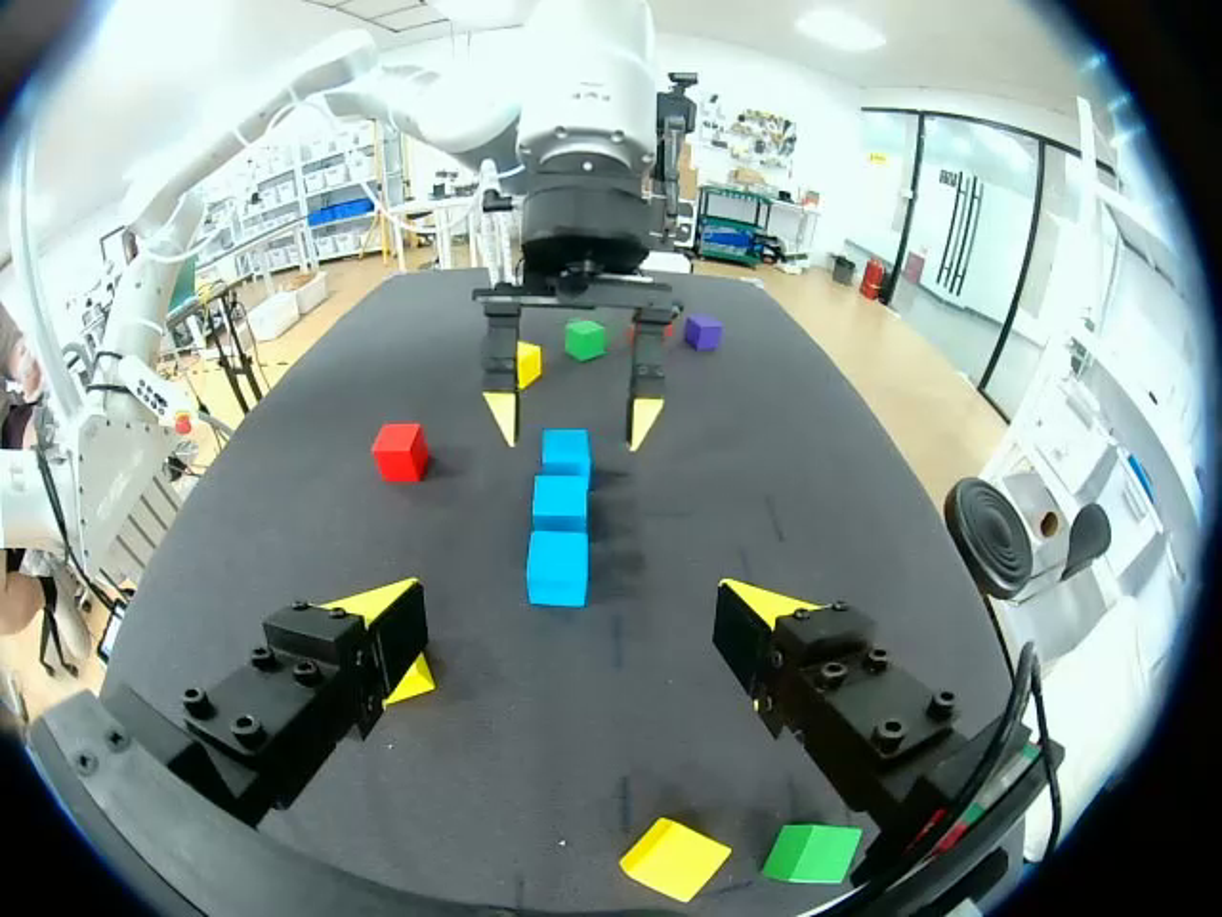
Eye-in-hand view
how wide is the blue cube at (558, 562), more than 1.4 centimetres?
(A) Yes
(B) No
A
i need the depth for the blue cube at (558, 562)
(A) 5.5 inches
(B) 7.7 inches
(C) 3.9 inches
B
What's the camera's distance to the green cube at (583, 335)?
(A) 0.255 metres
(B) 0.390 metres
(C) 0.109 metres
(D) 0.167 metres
B
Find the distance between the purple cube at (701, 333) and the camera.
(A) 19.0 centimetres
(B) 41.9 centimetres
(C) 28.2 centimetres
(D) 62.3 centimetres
B
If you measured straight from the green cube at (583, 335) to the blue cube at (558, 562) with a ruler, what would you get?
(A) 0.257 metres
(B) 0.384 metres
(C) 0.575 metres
A
